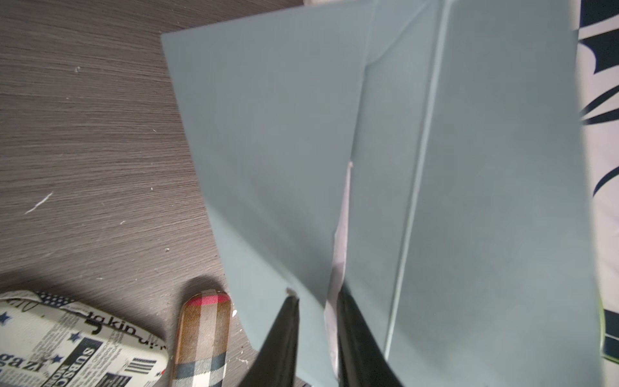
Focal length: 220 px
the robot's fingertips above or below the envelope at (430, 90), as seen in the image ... below
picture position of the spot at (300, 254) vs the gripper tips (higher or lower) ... higher
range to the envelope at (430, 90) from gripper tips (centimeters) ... 8.8
